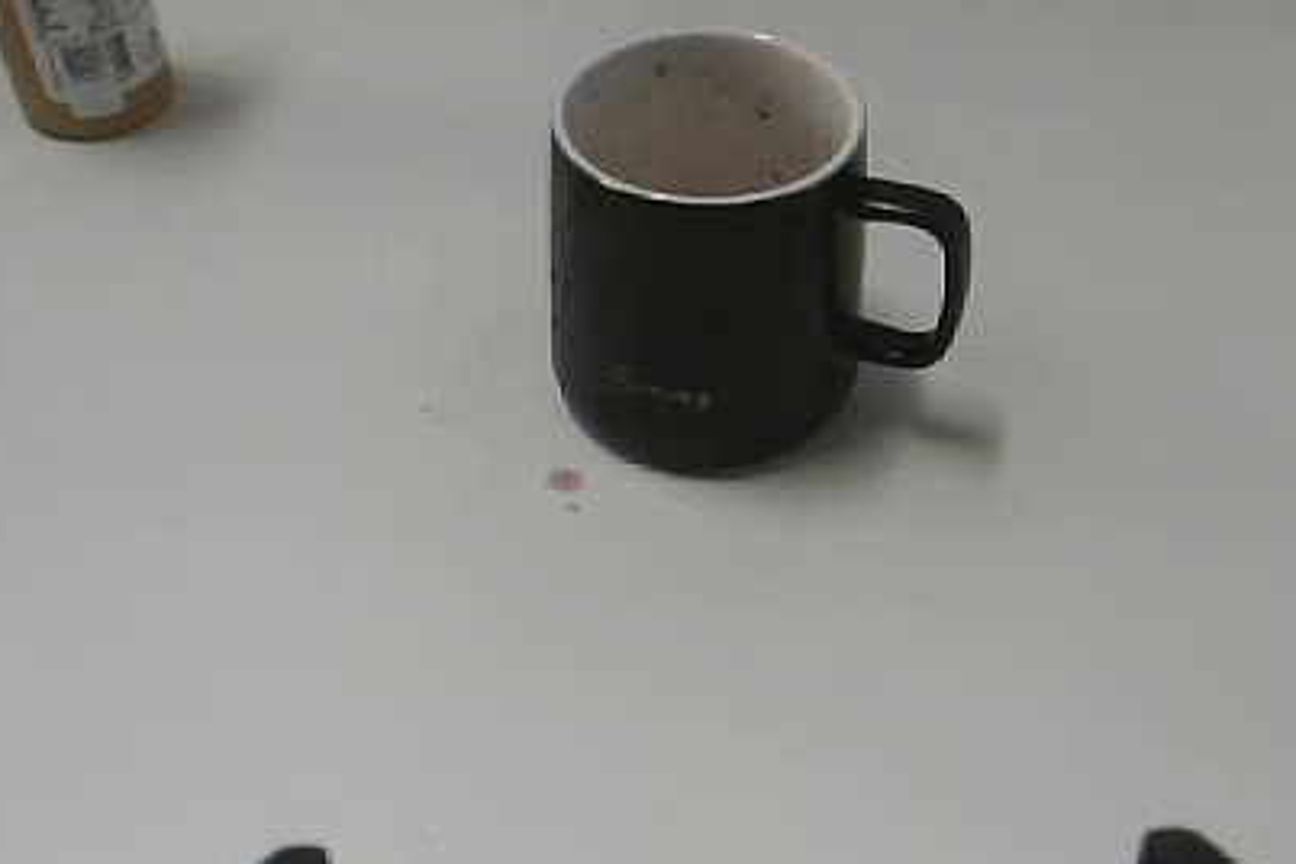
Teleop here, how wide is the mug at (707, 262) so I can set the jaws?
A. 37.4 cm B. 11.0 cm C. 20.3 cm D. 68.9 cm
B
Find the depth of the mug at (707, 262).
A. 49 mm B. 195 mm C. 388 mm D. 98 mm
C
